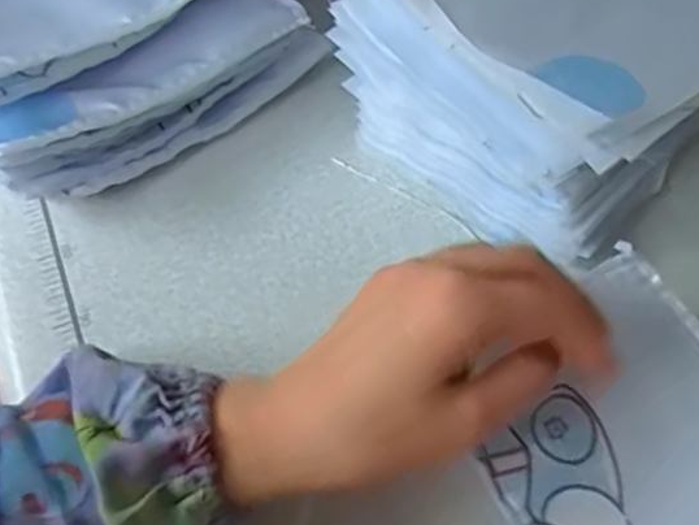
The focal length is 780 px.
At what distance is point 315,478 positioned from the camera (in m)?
0.29

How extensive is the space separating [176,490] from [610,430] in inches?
7.39

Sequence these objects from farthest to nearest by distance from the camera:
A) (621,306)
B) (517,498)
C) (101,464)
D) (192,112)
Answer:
(192,112) > (621,306) > (517,498) > (101,464)

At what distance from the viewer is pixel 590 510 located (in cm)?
32.9

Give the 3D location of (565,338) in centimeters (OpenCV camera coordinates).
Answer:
(8.9, 3.1, 31.8)

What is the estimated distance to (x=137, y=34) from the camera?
44.8cm

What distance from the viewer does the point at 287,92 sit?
1.684ft

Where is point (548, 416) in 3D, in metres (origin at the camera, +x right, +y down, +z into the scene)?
(0.088, 0.068, 0.344)

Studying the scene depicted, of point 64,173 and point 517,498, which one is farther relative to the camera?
point 64,173

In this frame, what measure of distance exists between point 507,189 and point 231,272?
0.513ft

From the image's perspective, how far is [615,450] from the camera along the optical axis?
340mm

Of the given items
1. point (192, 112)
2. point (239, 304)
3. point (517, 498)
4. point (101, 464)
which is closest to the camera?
point (101, 464)

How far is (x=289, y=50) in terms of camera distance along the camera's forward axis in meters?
0.51

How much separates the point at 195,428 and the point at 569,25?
0.25 meters

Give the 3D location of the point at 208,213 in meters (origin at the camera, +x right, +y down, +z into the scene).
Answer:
(-0.082, -0.029, 0.456)

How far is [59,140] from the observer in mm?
424

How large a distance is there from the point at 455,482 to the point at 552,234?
0.472ft

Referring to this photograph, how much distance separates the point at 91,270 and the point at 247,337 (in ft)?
0.34

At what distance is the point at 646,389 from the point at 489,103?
0.15 metres

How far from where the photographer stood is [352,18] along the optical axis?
1.425ft

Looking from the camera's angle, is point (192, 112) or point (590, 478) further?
point (192, 112)

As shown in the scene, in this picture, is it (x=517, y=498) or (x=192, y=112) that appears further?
(x=192, y=112)

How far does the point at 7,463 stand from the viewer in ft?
0.98
